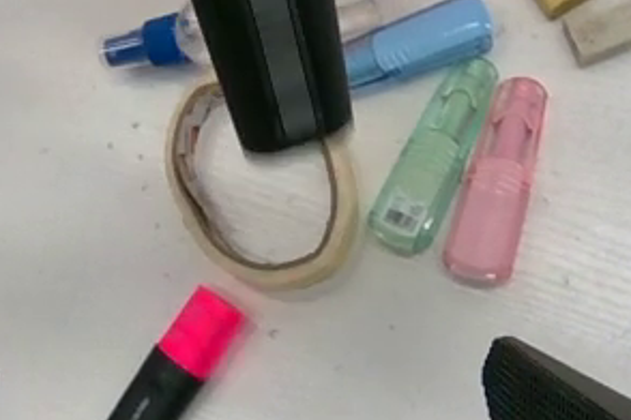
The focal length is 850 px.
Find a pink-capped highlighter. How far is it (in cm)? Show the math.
Pixel: (159, 399)
Edge pixels: (131, 382), (178, 416)
Size in the image = sqrt((178 - 131)^2 + (416 - 382)^2) = 58 px
Real size ≈ 2.5 cm
Depth = focal length * real size / size in the image = 850 * 2.5 / 58 = 36.6 cm
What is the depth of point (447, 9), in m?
0.352
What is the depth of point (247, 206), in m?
0.375
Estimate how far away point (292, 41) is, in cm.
15.1
